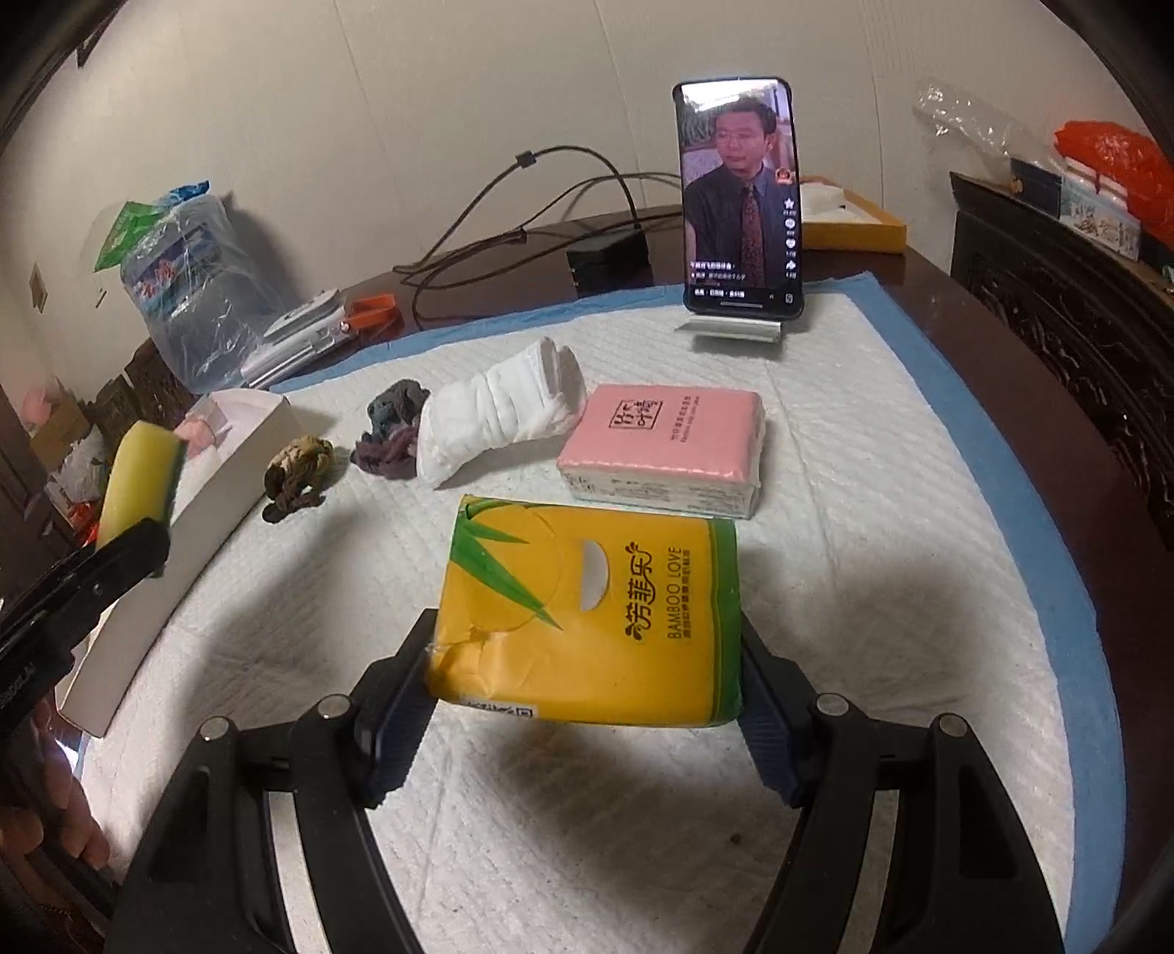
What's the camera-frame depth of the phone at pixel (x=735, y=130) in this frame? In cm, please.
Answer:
18.9
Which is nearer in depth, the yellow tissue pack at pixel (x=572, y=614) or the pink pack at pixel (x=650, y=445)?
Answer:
yellow tissue pack
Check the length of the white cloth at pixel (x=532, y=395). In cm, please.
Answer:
7.9
